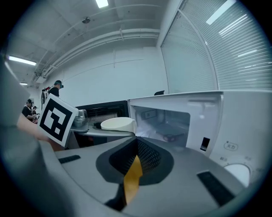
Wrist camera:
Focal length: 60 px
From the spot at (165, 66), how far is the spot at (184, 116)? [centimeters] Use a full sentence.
Measured point to point, the spot at (165, 66) and the spot at (184, 116) are 166.3 centimeters apart.
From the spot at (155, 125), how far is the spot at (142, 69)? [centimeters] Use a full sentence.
Measured point to point, the spot at (155, 125) and the spot at (142, 69) are 176.3 centimeters apart.
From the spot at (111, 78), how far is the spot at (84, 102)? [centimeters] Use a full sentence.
Measured point to point, the spot at (111, 78) and the spot at (84, 102) are 125.4 centimeters apart.
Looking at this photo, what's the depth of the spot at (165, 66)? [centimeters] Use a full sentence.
The distance between the lens and the spot at (165, 66) is 145.8 centimeters.
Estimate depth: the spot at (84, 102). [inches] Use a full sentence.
Relative to the camera, the spot at (84, 102) sits at a depth of 71.2 inches.
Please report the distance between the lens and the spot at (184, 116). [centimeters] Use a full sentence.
The camera sees the spot at (184, 116) at a depth of 34.5 centimeters.
